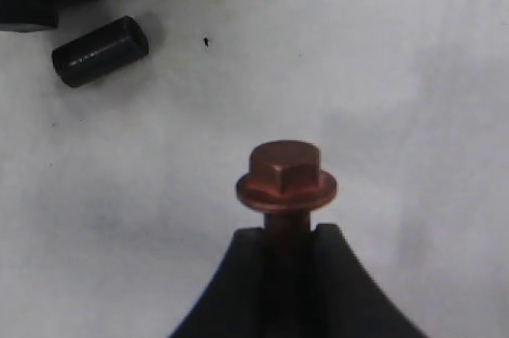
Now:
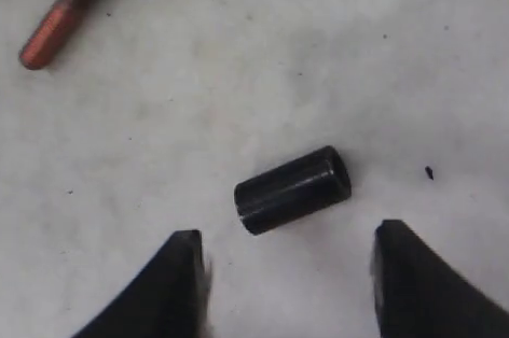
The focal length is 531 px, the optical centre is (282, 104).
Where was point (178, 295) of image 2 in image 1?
on the gripper
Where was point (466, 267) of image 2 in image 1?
[243, 125]
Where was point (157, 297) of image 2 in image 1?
on the gripper
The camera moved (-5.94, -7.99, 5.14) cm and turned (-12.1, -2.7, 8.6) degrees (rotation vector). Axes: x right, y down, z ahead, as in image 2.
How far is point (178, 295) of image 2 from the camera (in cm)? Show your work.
In image 1: it moves with the camera, so can't triangulate
Depth by eye ≈ 10.0 cm
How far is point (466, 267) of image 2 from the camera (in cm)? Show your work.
In image 1: (243, 125)
Lens distortion: small
Without the rotation = (243, 125) rotated by (12.1, 2.7, -8.6) degrees = (263, 16)
Parallax in y = 16 - 267 = -251 px
Pixels from centre = 16 - 104 = -88 px
Depth = (focal length * move down - pixels from centre * move ahead) / parallax = (531 * (-7.99) - (-88) * 5.14) / (-251) = (-4242.69 - (-452.32)) / (-251) = -3790.37 / (-251) = 15.1 cm
